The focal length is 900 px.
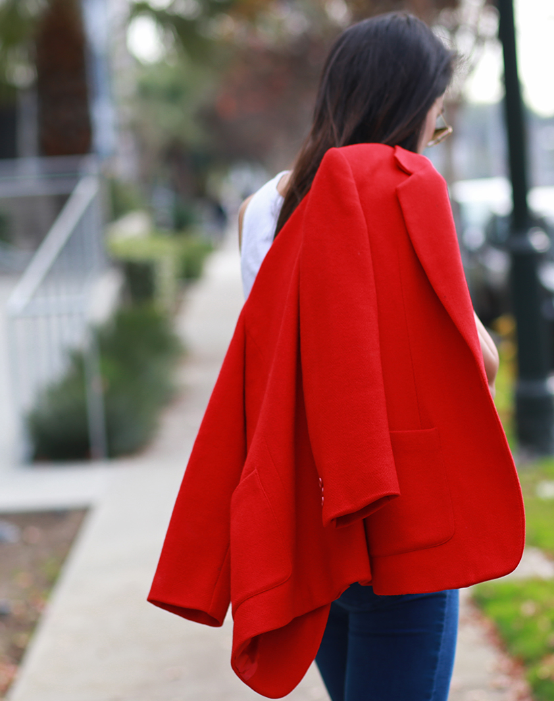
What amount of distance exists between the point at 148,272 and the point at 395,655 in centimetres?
1112

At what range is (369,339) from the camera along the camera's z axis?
1449 mm

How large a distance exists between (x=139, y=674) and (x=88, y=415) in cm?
320

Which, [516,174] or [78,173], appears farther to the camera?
[78,173]

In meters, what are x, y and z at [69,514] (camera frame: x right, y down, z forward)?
(-1.23, 0.97, 5.32)

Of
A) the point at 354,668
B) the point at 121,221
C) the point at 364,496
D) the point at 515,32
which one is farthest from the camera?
the point at 121,221

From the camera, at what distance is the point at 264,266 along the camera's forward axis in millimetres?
1627

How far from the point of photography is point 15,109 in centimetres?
2229

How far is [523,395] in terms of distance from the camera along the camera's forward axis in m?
5.98

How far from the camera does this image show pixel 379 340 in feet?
4.85

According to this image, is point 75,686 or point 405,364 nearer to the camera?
point 405,364

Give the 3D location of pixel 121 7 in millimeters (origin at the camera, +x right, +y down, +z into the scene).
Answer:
(-2592, -5736, 15062)

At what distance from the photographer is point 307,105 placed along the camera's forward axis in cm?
1992

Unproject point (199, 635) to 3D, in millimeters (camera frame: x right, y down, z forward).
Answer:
(-314, 1157, 3620)

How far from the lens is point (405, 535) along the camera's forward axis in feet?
4.82

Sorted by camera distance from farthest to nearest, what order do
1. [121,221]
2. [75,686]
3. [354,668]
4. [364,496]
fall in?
[121,221] > [75,686] > [354,668] > [364,496]

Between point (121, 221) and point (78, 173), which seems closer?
point (78, 173)

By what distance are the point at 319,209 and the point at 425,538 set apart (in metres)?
0.58

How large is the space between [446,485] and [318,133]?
0.74 meters

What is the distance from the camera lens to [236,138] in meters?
45.6

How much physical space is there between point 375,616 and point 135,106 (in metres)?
33.5

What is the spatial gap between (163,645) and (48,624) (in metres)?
0.55

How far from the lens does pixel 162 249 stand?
46.5 ft
